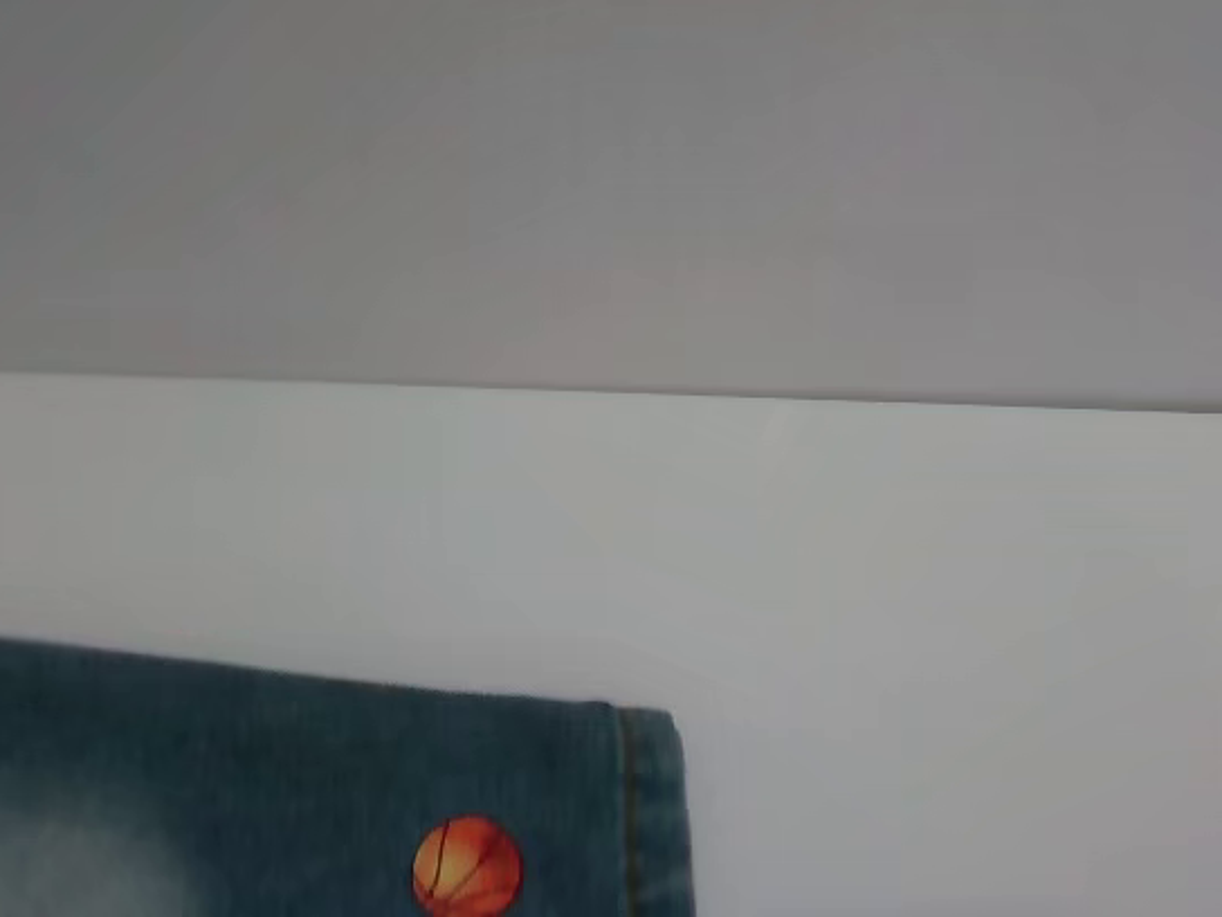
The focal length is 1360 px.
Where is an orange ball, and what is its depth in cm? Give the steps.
Location: (466, 866)
Edges: (414, 865), (520, 865)
Span in pixels = 520 - 414 = 106 px
Real span ≈ 2.6 cm
Distance from the camera = focal length · real span / span in pixels = 1360 · 2.6 / 106 = 33.4 cm
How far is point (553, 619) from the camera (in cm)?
40.3
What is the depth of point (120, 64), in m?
0.363
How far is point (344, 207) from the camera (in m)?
0.405
